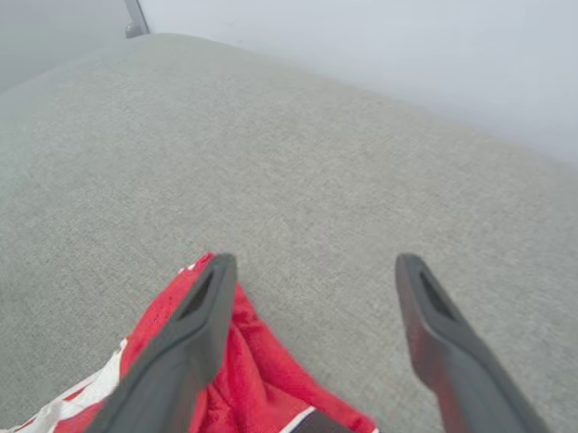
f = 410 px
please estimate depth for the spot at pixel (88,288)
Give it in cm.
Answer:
29.1 cm
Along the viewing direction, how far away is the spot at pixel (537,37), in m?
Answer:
0.453 m
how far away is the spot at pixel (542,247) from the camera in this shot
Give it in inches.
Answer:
10.4 in
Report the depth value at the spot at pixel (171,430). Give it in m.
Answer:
0.067 m
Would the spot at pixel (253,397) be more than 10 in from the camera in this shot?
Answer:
no
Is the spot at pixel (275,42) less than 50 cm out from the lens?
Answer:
no
